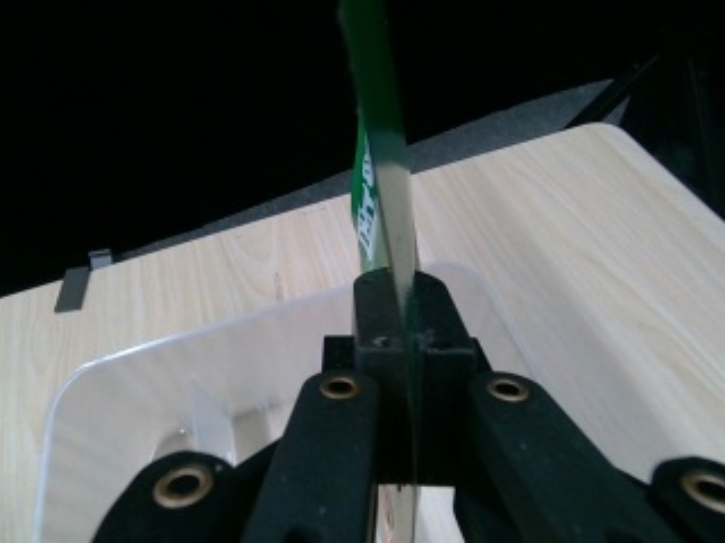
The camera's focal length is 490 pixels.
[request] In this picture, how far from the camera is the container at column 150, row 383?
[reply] By my estimate, the container at column 150, row 383 is 28 cm from the camera.
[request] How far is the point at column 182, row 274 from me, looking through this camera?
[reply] The point at column 182, row 274 sits 41 cm from the camera.
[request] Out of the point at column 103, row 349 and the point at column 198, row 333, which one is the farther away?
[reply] Checking the point at column 103, row 349 against the point at column 198, row 333, the farther from the camera turns out to be the point at column 103, row 349.
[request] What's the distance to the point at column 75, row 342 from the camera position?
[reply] In camera coordinates, the point at column 75, row 342 has a depth of 38 cm.
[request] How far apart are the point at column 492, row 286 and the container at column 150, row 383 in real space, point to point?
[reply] The container at column 150, row 383 lies at a distance from the point at column 492, row 286 of about 25 cm.
